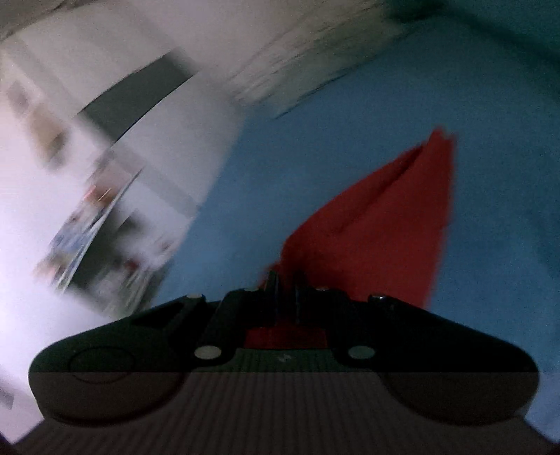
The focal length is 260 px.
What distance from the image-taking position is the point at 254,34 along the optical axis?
105.7 centimetres

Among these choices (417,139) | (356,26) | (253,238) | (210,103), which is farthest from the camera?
(210,103)

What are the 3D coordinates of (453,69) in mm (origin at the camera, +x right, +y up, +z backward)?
(375, 358, -414)

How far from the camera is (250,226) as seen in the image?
0.589 metres

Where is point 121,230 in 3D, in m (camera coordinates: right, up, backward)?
(-0.694, -0.005, -0.953)

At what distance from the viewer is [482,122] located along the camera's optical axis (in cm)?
29.7

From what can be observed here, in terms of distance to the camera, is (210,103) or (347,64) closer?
(347,64)

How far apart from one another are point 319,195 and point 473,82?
0.398 meters

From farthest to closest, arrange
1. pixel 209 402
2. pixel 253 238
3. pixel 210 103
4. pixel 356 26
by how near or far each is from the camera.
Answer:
pixel 210 103, pixel 356 26, pixel 253 238, pixel 209 402

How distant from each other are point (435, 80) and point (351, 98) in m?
0.278

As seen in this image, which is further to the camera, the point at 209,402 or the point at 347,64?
the point at 347,64

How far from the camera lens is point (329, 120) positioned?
67.1 cm

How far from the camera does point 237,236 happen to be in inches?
23.53

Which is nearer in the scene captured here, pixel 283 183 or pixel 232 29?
pixel 283 183

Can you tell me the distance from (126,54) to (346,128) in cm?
145.4

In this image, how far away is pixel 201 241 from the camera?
734 mm

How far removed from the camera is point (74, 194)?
2.787ft

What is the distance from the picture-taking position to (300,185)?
55.0cm

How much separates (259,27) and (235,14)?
15.4cm

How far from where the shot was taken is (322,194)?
0.477 m

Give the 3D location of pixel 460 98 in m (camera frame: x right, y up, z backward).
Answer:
(0.322, 0.241, -0.359)

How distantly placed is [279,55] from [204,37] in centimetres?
46.2

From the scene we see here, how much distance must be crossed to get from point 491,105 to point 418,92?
7.77 inches
